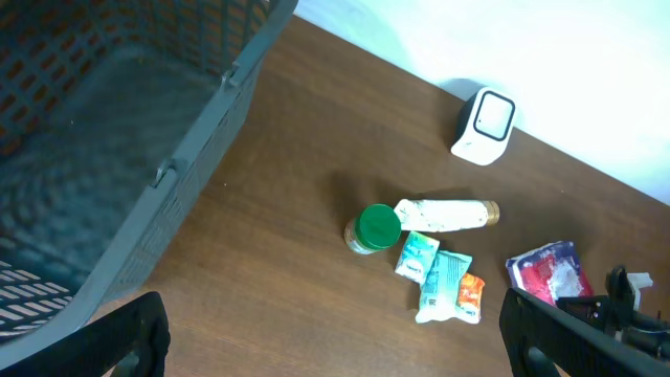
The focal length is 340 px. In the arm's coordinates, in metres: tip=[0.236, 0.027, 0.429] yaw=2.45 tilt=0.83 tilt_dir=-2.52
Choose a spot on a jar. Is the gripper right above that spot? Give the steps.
Jar: pixel (373, 229)
Spot straight below the gripper: (254, 309)
Offset right in the image ≈ 0.157 m
Offset up in the image ≈ 0.112 m
Image right, in the arm's axes = (cos(yaw), sin(yaw)) = (cos(2.45), sin(2.45)) = (-0.770, 0.638)
Image up, in the arm's axes = (-sin(yaw), cos(yaw)) = (-0.638, -0.770)
Move = offset right × image right + offset up × image up = 0.157 × (-0.770, 0.638) + 0.112 × (-0.638, -0.770) = (-0.192, 0.014) m
New position = tip + move = (0.236, 0.027) + (-0.192, 0.014) = (0.044, 0.041) m
Distance to move = √((-0.192)² + 0.014²) = 0.193 m
Lined up (within 0.02 m)? 0.193 ≥ 0.02, so no
